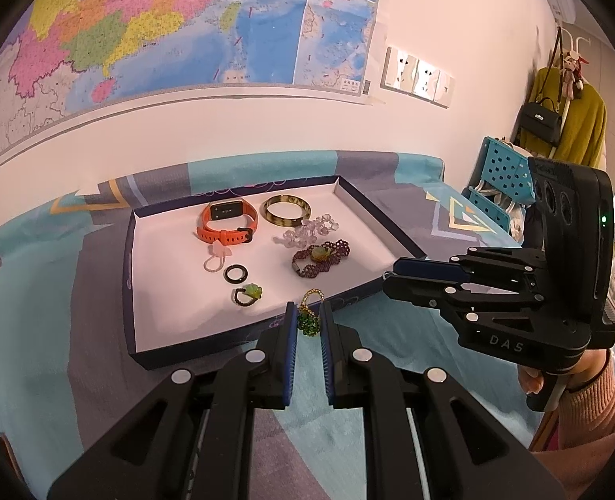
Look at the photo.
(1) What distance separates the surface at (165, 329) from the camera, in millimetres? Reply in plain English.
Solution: The distance between the lens and the surface at (165, 329) is 172 millimetres.
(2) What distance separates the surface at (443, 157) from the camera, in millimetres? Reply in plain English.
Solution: The distance between the lens and the surface at (443, 157) is 594 millimetres.
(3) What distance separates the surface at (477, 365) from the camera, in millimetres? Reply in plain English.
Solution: The distance between the lens and the surface at (477, 365) is 184 millimetres.
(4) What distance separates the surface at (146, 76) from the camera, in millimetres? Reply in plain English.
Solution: The distance between the lens and the surface at (146, 76) is 197 millimetres.
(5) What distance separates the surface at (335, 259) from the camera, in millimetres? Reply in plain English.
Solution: The distance between the lens and the surface at (335, 259) is 265 millimetres.
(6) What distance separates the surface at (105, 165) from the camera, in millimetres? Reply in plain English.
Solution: The distance between the lens and the surface at (105, 165) is 239 millimetres.
